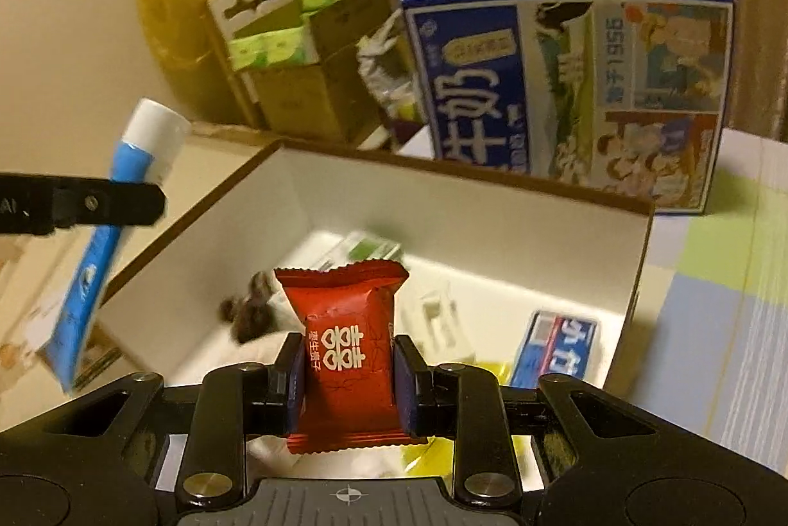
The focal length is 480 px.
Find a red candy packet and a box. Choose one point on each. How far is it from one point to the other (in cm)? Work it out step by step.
Red candy packet: pixel (343, 307), depth ~ 13.7 cm
Box: pixel (586, 75), depth ~ 34.2 cm
Gap in the image plane ~ 24.3 cm
Depth gap = 34.2 - 13.7 = 20.5 cm
Straight-line distance = sqrt(gap in the image plane**2 + depth gap**2) = sqrt(24.3**2 + 20.5**2) = 31.8 cm
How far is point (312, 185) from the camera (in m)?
0.47
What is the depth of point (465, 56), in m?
0.37
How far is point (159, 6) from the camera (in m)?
1.32
